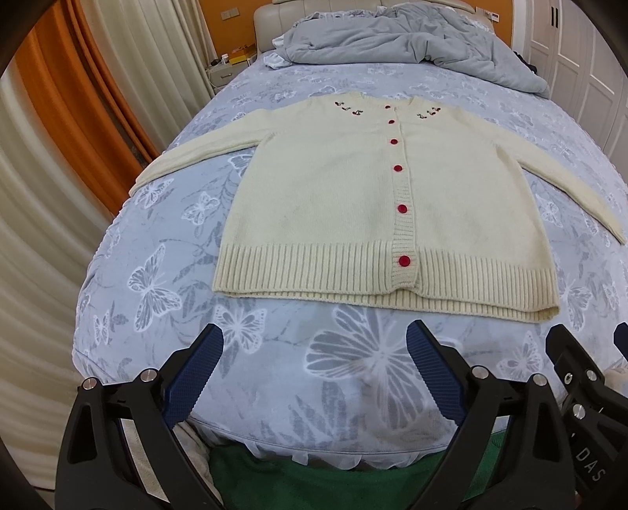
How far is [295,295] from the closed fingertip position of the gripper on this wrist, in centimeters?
13.3

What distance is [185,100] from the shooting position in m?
1.29

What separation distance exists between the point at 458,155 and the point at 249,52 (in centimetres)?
186.2

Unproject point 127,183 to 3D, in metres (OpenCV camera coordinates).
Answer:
(-1.008, -0.390, 0.980)

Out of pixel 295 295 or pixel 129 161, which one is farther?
pixel 129 161

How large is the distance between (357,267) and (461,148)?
339 mm

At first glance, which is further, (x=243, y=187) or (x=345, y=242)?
(x=243, y=187)

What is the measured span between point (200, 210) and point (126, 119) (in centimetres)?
107.8

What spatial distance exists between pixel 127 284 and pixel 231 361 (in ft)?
0.80

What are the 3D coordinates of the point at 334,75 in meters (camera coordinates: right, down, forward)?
(0.075, -0.633, 0.679)

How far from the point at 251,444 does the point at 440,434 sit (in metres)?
0.20

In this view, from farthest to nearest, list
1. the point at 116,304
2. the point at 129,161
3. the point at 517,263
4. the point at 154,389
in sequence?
the point at 129,161 > the point at 116,304 > the point at 517,263 > the point at 154,389

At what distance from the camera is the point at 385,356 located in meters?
0.22

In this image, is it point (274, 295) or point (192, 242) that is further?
point (192, 242)

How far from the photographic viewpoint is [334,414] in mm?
196

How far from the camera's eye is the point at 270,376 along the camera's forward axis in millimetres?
223

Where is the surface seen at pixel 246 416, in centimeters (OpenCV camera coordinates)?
(-7.0, 16.9, 20.5)

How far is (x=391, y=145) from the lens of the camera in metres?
0.37

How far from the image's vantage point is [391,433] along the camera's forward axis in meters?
0.18

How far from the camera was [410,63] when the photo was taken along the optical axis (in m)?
0.75

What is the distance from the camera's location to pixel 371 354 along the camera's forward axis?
221 millimetres

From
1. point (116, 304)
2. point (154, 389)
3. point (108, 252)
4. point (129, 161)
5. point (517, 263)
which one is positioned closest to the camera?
point (154, 389)

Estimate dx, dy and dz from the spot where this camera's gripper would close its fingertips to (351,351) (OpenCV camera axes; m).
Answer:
(0.039, 0.061, 0.096)

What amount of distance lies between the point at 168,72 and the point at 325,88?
127.7cm

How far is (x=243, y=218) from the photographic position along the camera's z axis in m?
0.32

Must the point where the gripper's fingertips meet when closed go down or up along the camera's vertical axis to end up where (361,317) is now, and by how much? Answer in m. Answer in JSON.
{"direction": "down", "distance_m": 0.030}

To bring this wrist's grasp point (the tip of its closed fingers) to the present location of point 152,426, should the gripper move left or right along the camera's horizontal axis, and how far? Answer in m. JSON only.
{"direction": "left", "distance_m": 0.044}
